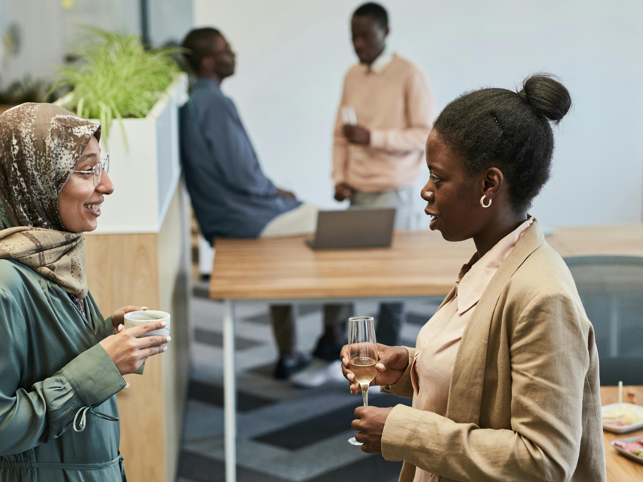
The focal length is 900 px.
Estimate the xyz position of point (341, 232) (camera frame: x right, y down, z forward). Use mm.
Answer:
(85, -35, 3780)

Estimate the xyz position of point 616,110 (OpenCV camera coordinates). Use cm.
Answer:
(216, -95, 661)

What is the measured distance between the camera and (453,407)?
132 cm

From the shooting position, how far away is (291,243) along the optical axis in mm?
3957

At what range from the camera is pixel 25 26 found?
1227 centimetres

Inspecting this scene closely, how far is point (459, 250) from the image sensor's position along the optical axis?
3.78m

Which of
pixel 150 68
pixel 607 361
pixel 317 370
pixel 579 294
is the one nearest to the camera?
pixel 579 294

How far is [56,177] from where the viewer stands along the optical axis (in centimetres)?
153

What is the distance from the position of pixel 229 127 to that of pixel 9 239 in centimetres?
256

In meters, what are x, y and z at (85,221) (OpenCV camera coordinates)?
(-0.43, -0.04, 1.62)

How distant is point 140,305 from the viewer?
2.83 metres

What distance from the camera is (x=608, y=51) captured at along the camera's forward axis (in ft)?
21.5

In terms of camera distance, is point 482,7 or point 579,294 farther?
point 482,7

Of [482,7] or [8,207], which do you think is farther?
[482,7]

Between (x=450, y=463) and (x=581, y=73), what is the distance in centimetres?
576

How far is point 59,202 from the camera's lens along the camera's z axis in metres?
1.56

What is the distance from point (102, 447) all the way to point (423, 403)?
61cm

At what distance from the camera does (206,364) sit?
487 cm

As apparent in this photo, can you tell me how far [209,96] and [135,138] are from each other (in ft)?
4.22

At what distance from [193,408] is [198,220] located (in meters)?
0.91

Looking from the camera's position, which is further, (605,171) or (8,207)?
(605,171)

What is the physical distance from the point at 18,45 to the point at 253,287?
10353mm

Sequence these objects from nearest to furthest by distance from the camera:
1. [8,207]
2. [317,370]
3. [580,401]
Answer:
[580,401], [8,207], [317,370]
